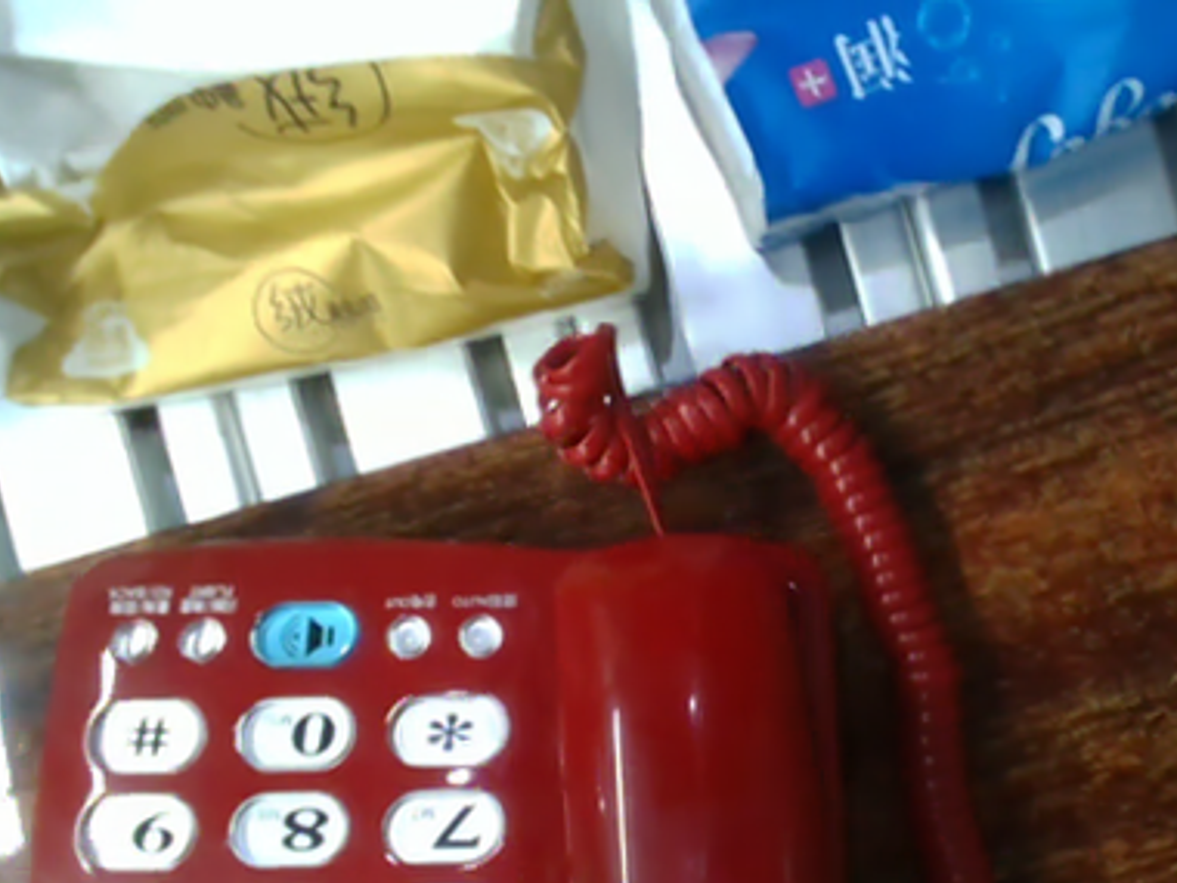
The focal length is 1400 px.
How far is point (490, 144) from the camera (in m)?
0.273
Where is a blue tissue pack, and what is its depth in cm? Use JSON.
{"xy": [893, 94], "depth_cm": 27.2}
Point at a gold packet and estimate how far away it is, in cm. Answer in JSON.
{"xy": [329, 218], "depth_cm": 28.0}
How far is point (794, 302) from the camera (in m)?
0.312
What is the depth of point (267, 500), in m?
0.318
